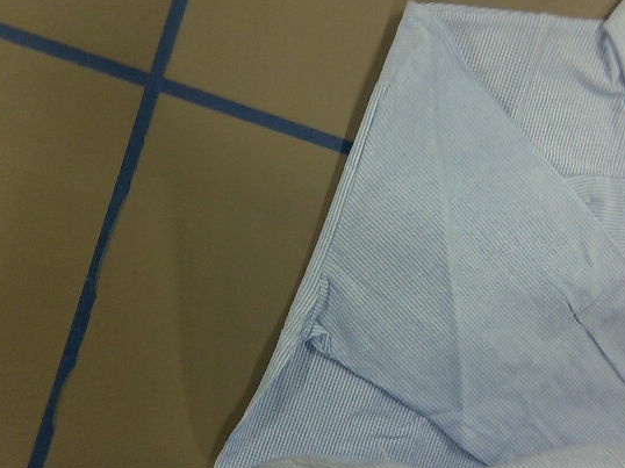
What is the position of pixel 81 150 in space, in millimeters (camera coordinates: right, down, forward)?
(-150, -54, 351)

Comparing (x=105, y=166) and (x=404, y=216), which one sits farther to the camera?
(x=404, y=216)

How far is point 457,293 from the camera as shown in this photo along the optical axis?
15.09 inches

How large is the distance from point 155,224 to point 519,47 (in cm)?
28.4

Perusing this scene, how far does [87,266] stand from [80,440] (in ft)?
0.38

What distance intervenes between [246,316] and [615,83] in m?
0.31

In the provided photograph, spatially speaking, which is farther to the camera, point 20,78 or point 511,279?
point 511,279

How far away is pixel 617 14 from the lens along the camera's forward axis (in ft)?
1.29

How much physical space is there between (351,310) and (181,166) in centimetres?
15.1

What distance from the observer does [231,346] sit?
36.5 centimetres

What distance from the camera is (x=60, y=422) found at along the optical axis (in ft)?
1.15

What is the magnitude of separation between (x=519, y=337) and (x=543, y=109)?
0.540 ft

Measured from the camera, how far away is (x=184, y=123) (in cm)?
36.0

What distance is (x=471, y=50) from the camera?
0.39 m

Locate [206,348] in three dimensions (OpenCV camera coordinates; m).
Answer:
(-0.072, 0.078, 0.363)

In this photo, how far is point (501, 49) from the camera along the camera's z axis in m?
0.39

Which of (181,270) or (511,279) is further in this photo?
(511,279)

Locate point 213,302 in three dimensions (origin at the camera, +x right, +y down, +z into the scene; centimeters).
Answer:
(-6.7, 4.6, 36.4)

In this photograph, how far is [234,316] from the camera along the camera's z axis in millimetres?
366

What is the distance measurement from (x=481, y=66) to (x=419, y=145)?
0.07 metres

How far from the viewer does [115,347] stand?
354mm
